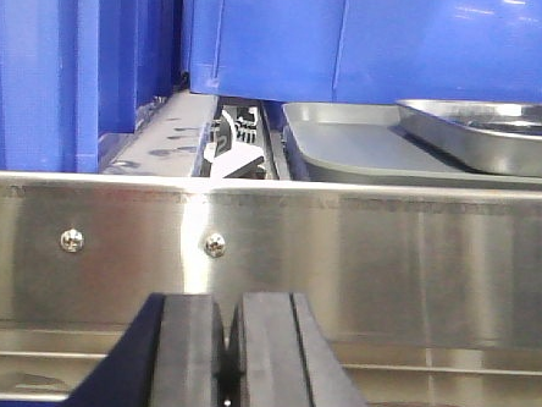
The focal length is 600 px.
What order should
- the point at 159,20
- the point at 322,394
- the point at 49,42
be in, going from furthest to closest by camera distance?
1. the point at 159,20
2. the point at 49,42
3. the point at 322,394

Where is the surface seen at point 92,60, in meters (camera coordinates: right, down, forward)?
(-0.075, -0.060, 0.244)

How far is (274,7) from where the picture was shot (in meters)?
0.471

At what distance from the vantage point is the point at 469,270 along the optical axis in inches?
9.85

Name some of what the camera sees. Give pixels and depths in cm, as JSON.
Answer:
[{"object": "steel rail", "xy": [390, 259], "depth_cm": 24.5}]

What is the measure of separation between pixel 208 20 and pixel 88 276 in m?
0.291

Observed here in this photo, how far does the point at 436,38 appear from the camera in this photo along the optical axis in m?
0.501

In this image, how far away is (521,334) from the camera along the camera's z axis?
25.9 cm

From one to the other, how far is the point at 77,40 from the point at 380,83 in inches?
12.47

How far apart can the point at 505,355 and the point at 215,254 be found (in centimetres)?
12.6

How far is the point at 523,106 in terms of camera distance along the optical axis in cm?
49.2

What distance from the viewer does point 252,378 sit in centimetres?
9.0

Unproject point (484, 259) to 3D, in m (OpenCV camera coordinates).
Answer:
(0.083, 0.022, 0.250)

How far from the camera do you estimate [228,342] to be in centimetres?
10.4

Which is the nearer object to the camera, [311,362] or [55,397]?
[311,362]

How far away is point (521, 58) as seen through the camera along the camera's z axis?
0.514 meters

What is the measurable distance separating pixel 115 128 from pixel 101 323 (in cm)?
9.2

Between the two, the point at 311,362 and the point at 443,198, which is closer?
the point at 311,362
